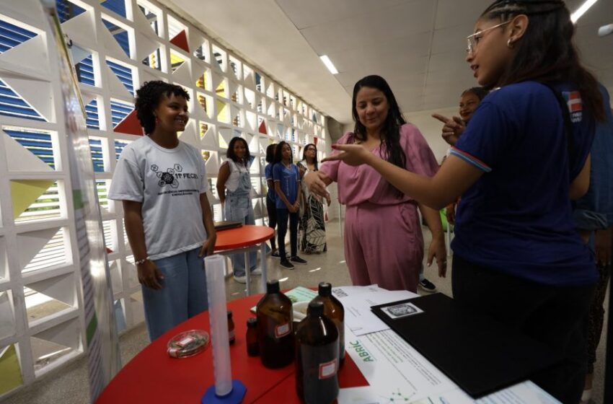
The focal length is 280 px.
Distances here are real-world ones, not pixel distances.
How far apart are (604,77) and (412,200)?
6051 millimetres

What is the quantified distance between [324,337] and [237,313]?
0.46m

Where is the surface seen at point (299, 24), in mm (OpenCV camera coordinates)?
(-67, -1726, 2764)

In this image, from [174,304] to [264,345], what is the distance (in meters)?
0.88

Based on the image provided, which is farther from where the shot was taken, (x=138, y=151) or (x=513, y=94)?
(x=138, y=151)

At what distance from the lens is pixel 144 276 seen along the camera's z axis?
1259 millimetres

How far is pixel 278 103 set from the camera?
4.64 meters

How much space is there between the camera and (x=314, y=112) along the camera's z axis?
6.47 meters

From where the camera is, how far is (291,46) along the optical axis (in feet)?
10.7

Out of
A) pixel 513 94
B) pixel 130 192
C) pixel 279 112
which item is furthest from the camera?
pixel 279 112

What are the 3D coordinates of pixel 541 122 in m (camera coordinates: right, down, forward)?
(0.52, -0.18, 0.63)

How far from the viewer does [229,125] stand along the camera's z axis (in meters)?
3.39

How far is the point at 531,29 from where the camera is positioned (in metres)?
0.68

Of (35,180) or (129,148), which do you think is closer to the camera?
(129,148)

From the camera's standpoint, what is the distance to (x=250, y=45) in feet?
10.6

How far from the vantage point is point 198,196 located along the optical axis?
57.9 inches

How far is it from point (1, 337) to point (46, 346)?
0.55 meters

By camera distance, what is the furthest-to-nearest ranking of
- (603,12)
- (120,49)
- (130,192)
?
1. (603,12)
2. (120,49)
3. (130,192)

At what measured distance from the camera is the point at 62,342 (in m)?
1.79

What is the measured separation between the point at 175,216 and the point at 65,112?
87cm

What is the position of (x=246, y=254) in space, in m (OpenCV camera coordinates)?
(-0.48, 0.42, 2.25)

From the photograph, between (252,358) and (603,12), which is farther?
(603,12)

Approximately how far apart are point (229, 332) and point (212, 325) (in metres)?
0.27
